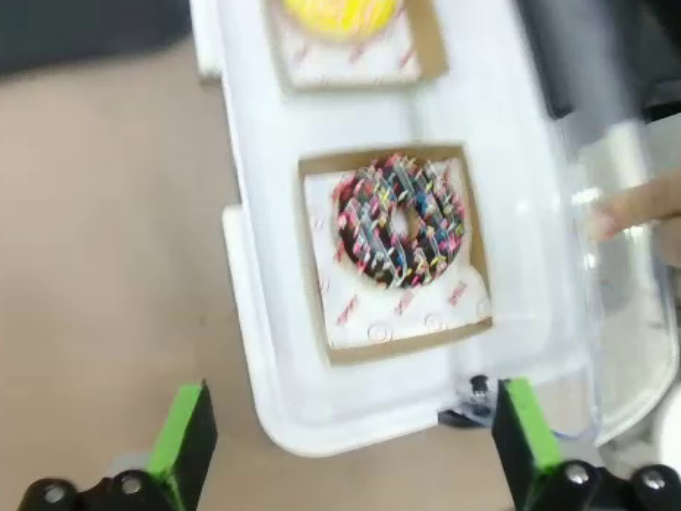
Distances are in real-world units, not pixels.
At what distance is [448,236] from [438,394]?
12.0 cm

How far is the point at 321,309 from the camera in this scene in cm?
37.1

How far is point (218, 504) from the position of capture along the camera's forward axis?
35.4 centimetres

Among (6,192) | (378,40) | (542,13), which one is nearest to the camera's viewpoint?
(542,13)

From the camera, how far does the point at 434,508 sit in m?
0.401

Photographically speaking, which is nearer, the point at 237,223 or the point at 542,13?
the point at 542,13

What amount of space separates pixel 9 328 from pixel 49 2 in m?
0.248

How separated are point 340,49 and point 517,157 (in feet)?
0.578

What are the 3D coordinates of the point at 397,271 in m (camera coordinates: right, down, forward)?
(0.038, 0.011, 0.352)

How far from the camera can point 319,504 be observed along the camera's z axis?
0.375m

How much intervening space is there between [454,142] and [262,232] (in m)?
0.153

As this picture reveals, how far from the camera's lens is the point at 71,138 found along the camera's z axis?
1.100 ft

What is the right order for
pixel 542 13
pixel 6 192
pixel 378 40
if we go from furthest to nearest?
pixel 378 40 > pixel 6 192 > pixel 542 13

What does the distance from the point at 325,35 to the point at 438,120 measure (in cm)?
11.4

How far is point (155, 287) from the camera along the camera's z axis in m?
0.348

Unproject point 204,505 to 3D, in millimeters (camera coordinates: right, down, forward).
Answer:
(-99, 185, 351)

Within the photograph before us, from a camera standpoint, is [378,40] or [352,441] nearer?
[352,441]

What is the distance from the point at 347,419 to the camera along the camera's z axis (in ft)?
1.203

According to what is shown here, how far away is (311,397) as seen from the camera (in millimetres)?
371

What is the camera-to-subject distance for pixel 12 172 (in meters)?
0.322

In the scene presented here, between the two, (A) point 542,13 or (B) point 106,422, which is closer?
(A) point 542,13

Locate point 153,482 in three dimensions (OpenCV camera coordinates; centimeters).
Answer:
(-3.6, 4.5, 9.3)

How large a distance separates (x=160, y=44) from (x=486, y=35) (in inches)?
10.96
